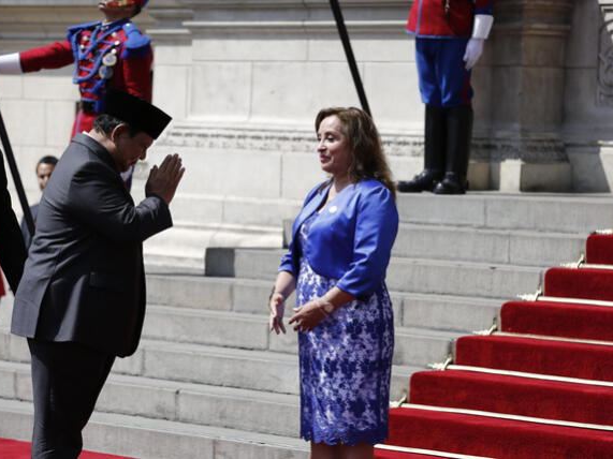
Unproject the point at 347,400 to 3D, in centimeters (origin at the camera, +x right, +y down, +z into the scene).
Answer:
(16, 66, 1031)

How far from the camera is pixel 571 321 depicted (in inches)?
536

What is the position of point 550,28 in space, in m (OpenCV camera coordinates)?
(1.62, -1.34, 17.93)

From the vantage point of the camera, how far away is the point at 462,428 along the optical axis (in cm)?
1244

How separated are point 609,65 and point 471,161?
111 cm

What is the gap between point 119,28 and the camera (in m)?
15.7

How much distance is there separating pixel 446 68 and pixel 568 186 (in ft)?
5.85

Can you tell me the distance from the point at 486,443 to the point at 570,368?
0.92m

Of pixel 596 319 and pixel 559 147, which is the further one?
pixel 559 147

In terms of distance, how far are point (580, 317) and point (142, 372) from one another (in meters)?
2.64

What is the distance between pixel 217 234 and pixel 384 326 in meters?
8.71

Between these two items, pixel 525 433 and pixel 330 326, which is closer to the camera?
pixel 330 326

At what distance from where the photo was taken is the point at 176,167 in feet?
33.3

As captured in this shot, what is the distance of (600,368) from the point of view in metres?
12.9

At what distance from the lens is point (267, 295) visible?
1537 cm

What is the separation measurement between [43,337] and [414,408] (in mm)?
3544

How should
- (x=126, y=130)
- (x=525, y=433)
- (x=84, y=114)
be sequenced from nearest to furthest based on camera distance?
(x=126, y=130)
(x=525, y=433)
(x=84, y=114)

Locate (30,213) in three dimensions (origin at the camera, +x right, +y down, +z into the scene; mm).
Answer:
(-1713, -97, 16700)

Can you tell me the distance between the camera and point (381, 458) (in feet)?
40.7

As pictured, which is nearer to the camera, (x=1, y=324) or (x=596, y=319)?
(x=596, y=319)

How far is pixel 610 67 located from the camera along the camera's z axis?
702 inches

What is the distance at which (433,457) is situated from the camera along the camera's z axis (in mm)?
12421

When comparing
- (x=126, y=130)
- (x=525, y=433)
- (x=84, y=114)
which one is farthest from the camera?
(x=84, y=114)
